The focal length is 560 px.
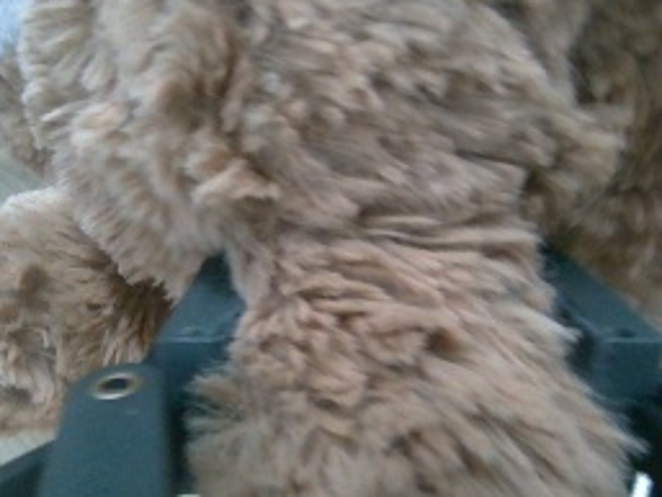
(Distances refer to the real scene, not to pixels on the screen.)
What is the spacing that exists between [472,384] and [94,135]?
0.06 meters

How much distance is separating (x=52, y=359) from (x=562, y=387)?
0.278 ft

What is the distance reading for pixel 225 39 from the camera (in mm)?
70

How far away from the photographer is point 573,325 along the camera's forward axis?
7.3 cm

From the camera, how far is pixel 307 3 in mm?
68

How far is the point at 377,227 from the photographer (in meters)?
0.07

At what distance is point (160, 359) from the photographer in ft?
0.23

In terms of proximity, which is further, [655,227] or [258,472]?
[655,227]

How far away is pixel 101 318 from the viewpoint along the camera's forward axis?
10.0cm

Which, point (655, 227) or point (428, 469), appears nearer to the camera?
point (428, 469)

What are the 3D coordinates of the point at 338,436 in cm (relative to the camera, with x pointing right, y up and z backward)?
(0.1, -2.1, -6.2)

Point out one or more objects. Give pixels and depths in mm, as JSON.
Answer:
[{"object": "plush limb", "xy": [397, 397], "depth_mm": 64}]

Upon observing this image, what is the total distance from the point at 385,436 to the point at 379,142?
0.04 m

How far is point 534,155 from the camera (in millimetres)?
73

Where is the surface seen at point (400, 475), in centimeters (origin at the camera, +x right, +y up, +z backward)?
(0.8, -2.4, -6.0)

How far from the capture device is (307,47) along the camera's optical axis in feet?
0.22
